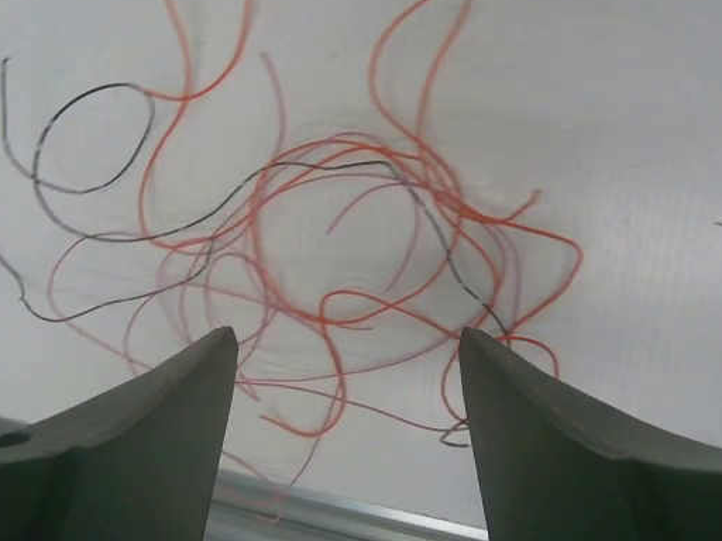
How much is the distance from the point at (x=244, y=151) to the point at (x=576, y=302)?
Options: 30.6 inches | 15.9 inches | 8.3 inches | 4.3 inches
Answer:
8.3 inches
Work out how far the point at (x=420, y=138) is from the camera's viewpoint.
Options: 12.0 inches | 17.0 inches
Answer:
12.0 inches
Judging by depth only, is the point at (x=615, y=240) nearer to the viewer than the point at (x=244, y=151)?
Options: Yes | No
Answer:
Yes
